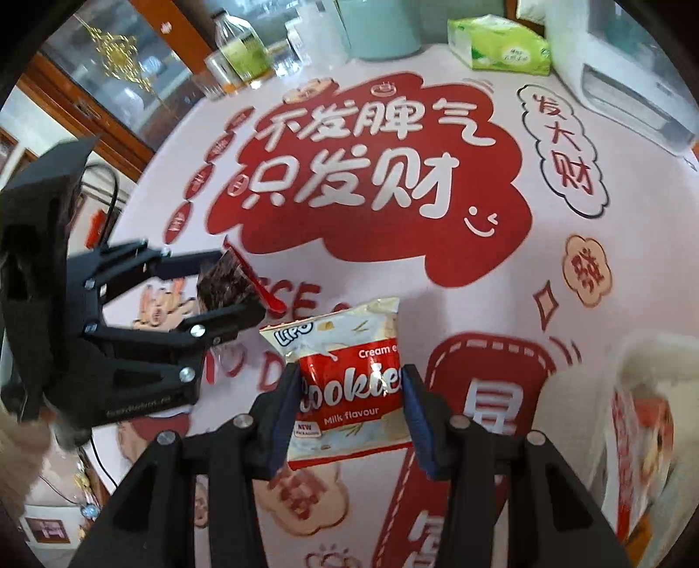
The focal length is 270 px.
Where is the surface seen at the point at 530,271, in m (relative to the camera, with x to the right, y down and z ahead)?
(0.124, -0.020, 0.153)

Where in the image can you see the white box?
(642, 418)

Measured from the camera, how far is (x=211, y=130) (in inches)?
14.05

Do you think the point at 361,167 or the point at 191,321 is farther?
the point at 361,167

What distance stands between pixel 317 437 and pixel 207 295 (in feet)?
0.391

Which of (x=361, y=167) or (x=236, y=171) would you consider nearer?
(x=361, y=167)

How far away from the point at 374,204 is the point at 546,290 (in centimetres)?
14.5

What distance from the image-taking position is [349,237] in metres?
0.201

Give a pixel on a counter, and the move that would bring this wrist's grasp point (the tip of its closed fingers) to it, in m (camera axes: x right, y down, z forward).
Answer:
(516,279), offset (0.111, -0.051, 0.026)

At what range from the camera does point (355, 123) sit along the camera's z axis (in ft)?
0.799

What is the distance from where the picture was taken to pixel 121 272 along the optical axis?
4.80 inches

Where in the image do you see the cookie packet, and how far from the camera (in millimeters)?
(350, 385), 106 millimeters

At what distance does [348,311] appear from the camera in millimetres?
117

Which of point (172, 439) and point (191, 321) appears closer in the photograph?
point (172, 439)

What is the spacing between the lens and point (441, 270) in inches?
6.80

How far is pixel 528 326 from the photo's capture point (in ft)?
0.474

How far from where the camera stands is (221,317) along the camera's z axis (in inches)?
5.29

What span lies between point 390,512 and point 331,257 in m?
0.190

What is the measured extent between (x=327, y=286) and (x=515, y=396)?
0.150m

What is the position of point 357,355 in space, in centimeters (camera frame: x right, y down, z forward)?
(0.3, 2.3, 10.8)
